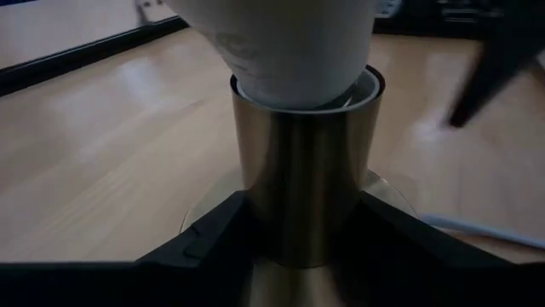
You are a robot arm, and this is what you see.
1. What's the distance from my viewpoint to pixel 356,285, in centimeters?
9.7 cm
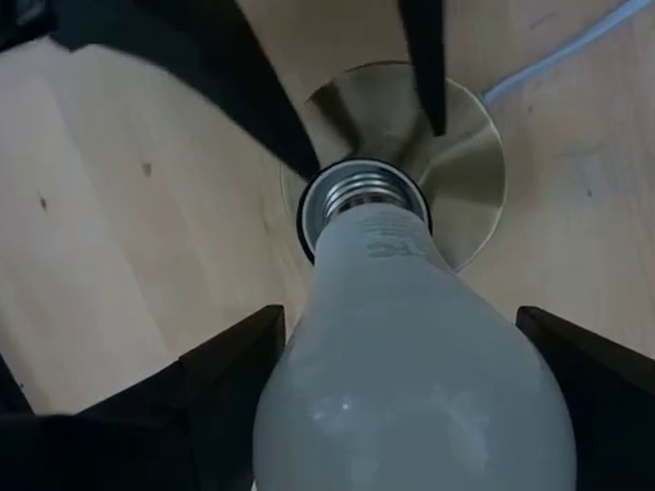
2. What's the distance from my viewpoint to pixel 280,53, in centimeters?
20.0 cm
